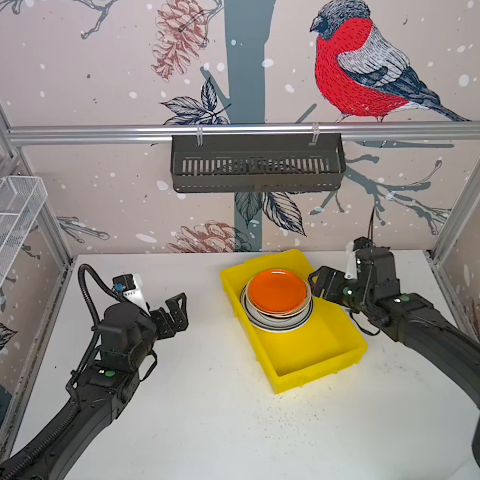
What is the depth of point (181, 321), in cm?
76.1
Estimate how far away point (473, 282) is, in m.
1.122
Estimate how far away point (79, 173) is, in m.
1.074
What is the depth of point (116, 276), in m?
0.725
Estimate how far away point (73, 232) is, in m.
1.226
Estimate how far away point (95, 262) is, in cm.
125.8
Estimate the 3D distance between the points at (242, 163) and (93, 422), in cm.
80.0
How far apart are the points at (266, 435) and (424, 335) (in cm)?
44.2
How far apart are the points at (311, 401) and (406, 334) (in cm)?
37.7
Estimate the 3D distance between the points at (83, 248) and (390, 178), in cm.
96.4
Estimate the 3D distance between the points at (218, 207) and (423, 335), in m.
0.733
